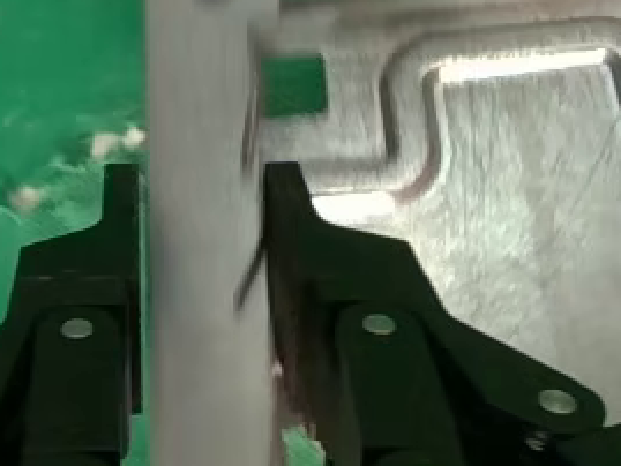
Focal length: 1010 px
Input: Need the farther of the spot at [70, 354] and the spot at [232, 107] from the camera.
Output: the spot at [232, 107]
Input: Which of these is closer to the viewer: the spot at [8, 17] or the spot at [479, 137]?
Output: the spot at [479, 137]
Input: Guess how far the spot at [229, 432] is from the lens. Report lengths in cm.
Output: roughly 14.7 centimeters
Input: distance camera the spot at [47, 199]
Report lengths in cm.
Output: roughly 21.4 centimeters
Input: How far does the camera sit from the spot at [15, 153] (cm)?
Output: roughly 21.7 centimeters
